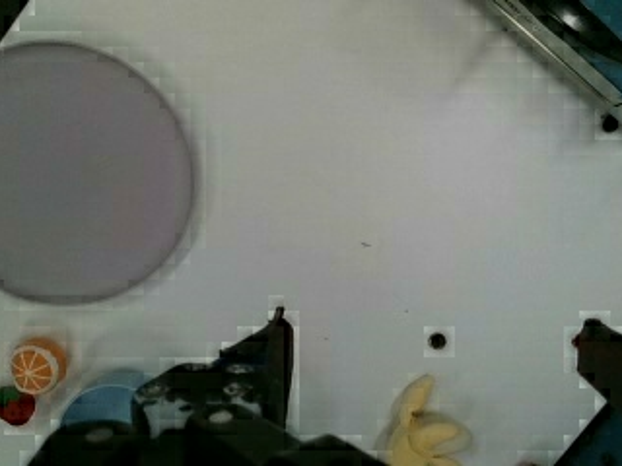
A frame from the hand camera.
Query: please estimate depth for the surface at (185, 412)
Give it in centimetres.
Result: Somewhere near 10.6 centimetres.
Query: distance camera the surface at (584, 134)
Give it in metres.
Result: The depth is 0.490 metres.
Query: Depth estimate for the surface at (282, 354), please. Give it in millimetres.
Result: That's 133 millimetres.
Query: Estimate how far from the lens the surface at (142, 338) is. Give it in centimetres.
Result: Roughly 50.0 centimetres.
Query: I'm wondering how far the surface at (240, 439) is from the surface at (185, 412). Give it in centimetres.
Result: I get 1.5 centimetres.
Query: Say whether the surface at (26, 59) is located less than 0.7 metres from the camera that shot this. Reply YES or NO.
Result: YES
